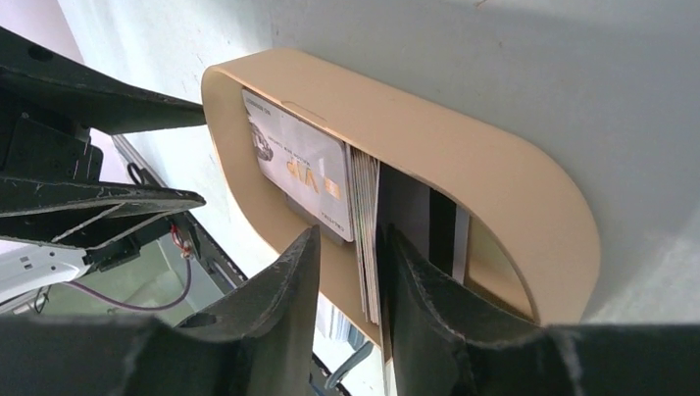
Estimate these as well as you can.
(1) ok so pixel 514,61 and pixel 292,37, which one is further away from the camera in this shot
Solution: It's pixel 292,37.
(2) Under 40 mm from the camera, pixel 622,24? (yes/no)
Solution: No
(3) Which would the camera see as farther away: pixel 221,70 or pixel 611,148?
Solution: Pixel 221,70 is the farther one.
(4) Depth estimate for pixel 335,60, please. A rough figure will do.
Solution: Around 187 mm.
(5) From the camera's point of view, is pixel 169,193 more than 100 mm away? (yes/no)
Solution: Yes
